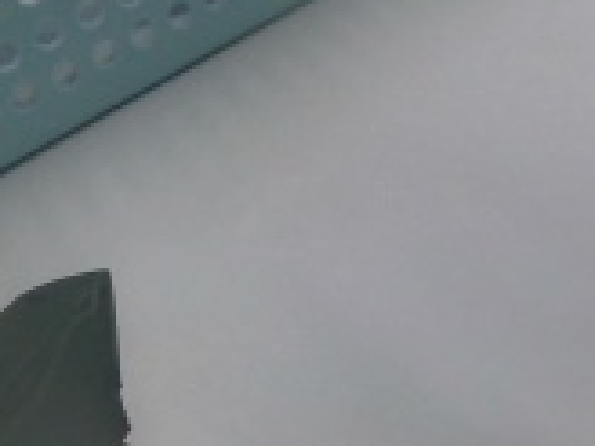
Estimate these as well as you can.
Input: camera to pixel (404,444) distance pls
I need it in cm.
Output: 18.0
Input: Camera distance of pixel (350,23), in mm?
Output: 299
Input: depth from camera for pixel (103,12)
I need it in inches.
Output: 10.0
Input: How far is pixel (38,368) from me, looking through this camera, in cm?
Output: 7.6
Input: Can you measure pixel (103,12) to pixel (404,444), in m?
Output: 0.164
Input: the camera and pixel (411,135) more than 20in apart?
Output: no
